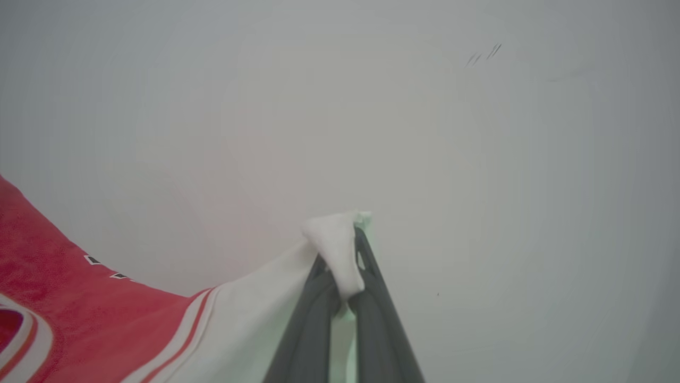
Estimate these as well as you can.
If you stretched a string from the surface at 444,127 straight to the surface at 310,74, how long would it be? I need it in centimetres. ~16.1 cm.
How much distance separates the camera from the surface at 598,95? I need it in centimetres. ~28.3 cm.
please estimate depth for the surface at 444,127
I need it in centimetres. ~28.9 cm.
what's the gap in depth from the surface at 597,93 to the surface at 175,18
I need it in centimetres. ~8.5 cm.
So how far away from us is the surface at 310,74 in this picture? I need it in centimetres. ~30.0 cm.
What distance is there between the surface at 427,106 and the surface at 459,43? I need it in centimetres. ~7.4 cm.
In this picture, how far from the camera is the surface at 427,106? I need it in centimetres. ~27.8 cm.
